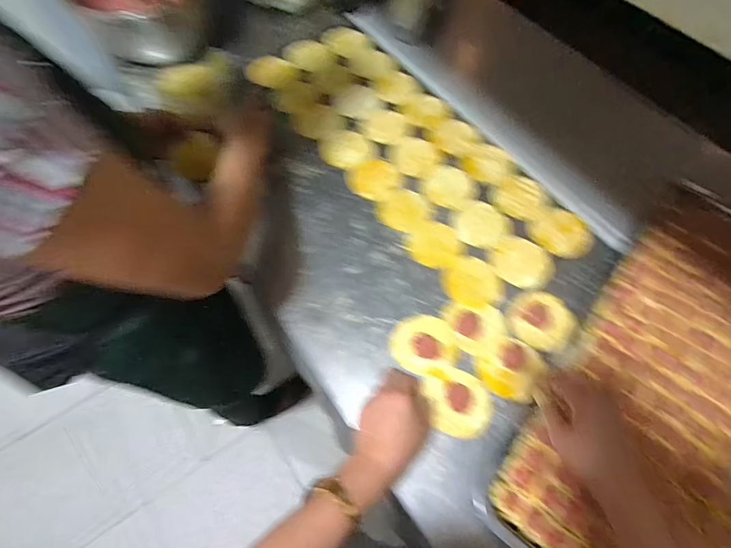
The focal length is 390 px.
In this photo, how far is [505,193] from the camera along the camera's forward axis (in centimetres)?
65.5

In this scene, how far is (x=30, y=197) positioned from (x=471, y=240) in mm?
527

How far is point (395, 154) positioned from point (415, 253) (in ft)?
0.657

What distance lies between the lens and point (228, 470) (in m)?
1.243

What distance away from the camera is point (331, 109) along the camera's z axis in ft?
2.419

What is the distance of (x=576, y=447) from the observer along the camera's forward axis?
374 millimetres

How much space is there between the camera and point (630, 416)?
0.468 metres

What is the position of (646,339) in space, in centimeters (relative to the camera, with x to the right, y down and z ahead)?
(36.5, 8.6, 50.8)

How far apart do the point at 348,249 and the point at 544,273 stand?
295 mm

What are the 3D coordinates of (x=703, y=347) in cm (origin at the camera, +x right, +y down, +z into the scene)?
(43.9, 9.5, 50.8)

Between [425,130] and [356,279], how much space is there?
1.047 feet

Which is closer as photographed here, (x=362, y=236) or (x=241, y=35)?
(x=362, y=236)

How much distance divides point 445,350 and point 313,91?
549mm

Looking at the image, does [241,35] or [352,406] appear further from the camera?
[241,35]

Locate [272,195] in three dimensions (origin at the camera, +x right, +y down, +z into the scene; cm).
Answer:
(-16.1, -13.6, 67.3)

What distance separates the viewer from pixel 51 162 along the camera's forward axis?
23.6cm

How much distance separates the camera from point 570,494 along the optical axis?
428mm

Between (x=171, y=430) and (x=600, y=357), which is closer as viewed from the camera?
(x=600, y=357)

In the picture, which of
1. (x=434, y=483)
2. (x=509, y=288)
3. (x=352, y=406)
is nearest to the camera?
(x=434, y=483)

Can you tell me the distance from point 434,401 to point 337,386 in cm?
12.8

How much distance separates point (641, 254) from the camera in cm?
56.9

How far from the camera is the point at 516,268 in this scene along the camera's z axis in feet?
1.919

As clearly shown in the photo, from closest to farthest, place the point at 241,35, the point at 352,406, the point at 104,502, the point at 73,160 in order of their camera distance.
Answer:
the point at 73,160
the point at 352,406
the point at 241,35
the point at 104,502
